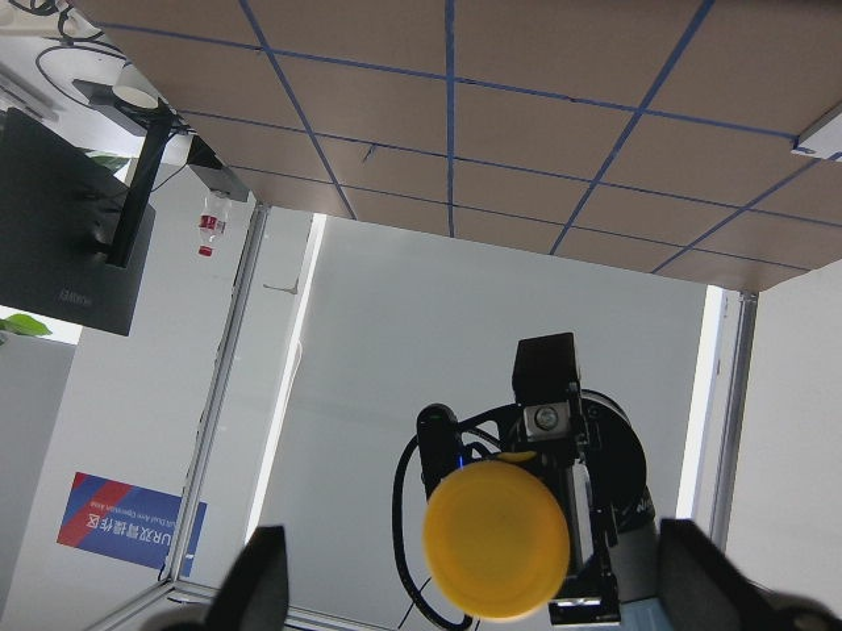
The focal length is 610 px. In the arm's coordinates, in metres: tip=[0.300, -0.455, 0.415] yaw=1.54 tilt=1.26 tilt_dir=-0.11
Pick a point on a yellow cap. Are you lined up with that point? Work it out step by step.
Yellow cap: at (495, 525)
Going straight down, the gripper lands: above the picture
Error right in the picture ≈ 0.010 m
Error up in the picture ≈ -0.028 m
Picture right, in the arm's axes = (cos(yaw), sin(yaw)) = (cos(1.54), sin(1.54)) = (0.031, 1.000)
Picture up, in the arm's axes = (-sin(yaw), cos(yaw)) = (-1.000, 0.031)
Move = error right * picture right + error up * picture up = 0.010 * (0.031, 1.000) + (-0.028) * (-1.000, 0.031) = (0.028, 0.009) m
New position = tip + move = (0.300, -0.455) + (0.028, 0.009) = (0.328, -0.446) m
Distance to move = sqrt(0.028^2 + 0.009^2) = 0.029 m
Lined up (within 0.02 m)? 0.029 >= 0.02, so no
